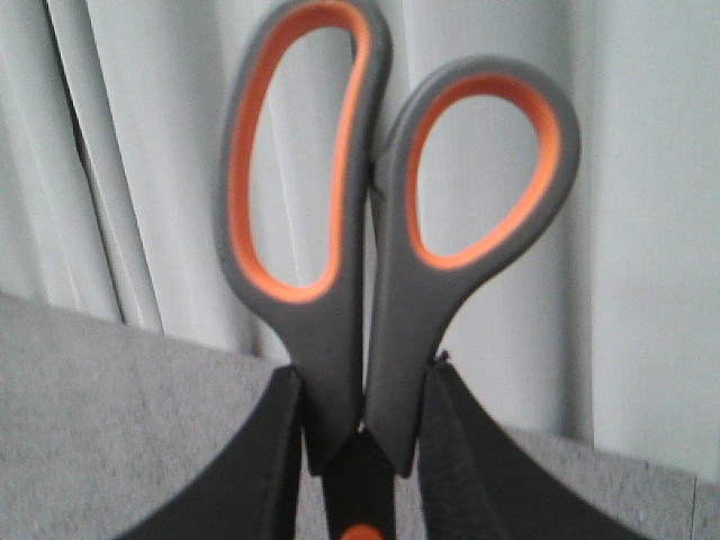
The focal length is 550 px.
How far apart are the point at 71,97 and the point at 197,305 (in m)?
0.250

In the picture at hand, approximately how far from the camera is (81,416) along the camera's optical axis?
0.462 metres

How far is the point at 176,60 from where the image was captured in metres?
0.484

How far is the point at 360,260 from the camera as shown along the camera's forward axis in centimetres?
12.6

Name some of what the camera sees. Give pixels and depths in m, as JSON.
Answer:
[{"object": "scissors", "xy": [371, 249], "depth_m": 0.131}, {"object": "curtain", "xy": [641, 169], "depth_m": 0.314}]

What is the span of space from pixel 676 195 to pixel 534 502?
0.288 metres

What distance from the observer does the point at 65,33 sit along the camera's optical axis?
1.672 ft

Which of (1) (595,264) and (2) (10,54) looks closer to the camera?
(1) (595,264)

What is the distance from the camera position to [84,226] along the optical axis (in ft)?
2.018

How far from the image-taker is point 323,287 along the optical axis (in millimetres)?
124

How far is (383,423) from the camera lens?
0.124 m

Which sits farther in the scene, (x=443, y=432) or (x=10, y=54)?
(x=10, y=54)

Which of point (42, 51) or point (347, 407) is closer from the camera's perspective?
point (347, 407)

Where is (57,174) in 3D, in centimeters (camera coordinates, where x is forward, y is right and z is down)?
(59.6, -32.9, -9.0)

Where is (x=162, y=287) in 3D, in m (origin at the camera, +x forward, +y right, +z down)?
(0.574, -0.209, 0.030)

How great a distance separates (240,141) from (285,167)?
0.303 meters

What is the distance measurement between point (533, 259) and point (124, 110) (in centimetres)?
38.6

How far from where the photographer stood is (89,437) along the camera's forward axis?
17.05 inches
